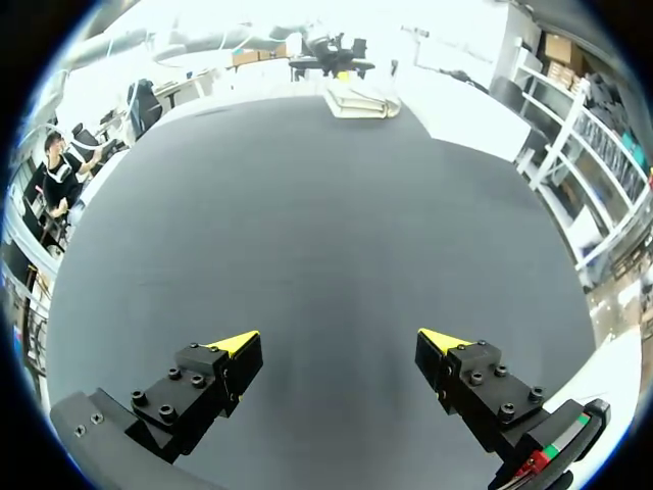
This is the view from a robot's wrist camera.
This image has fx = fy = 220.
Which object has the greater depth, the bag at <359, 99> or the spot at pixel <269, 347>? The bag at <359, 99>
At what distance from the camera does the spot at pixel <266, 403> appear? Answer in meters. Roughly 0.156 m
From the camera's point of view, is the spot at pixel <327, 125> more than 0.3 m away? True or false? True
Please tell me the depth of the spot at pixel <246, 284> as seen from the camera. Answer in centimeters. Roughly 21.9 cm
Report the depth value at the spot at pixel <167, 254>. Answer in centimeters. Roughly 22.9 cm
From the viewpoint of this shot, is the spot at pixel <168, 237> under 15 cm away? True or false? False
